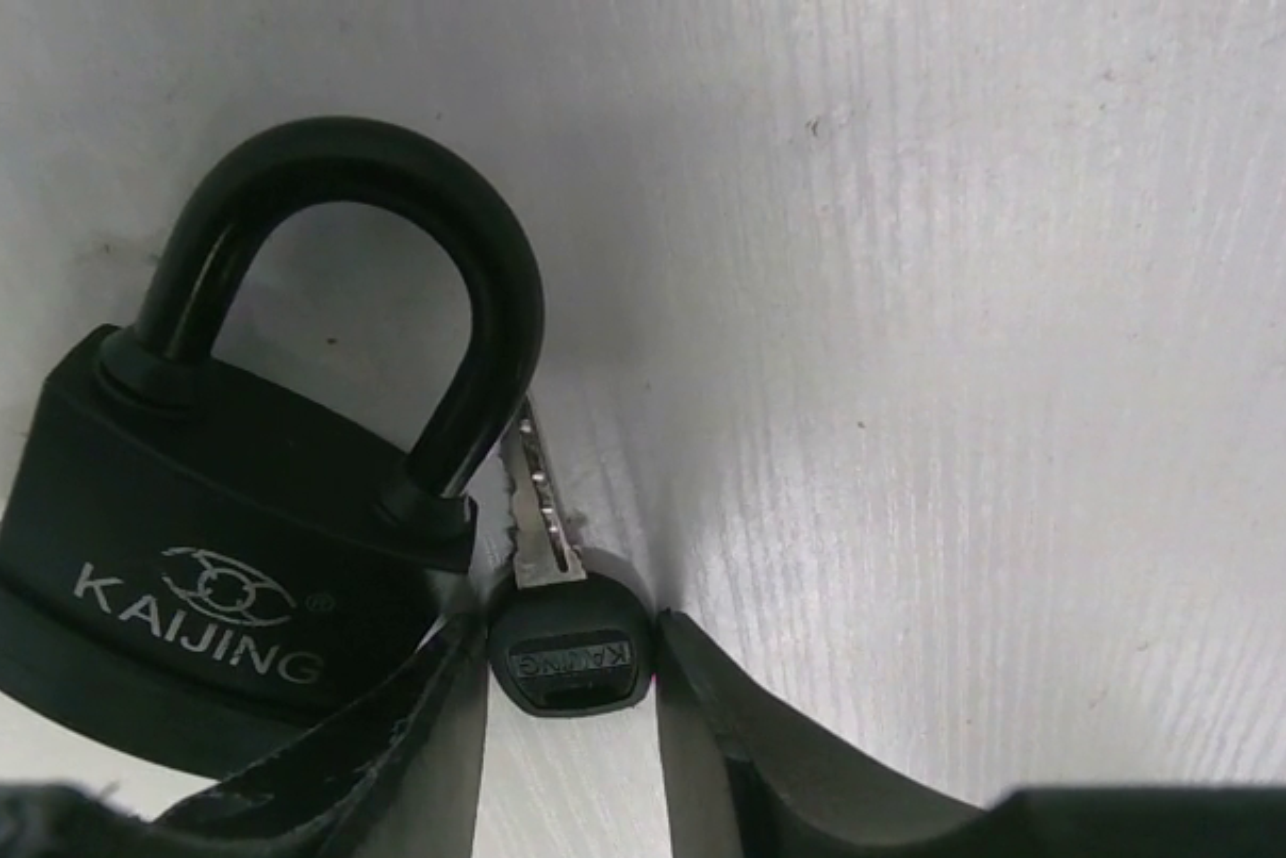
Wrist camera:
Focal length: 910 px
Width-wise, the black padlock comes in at 49mm.
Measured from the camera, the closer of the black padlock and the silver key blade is the black padlock.
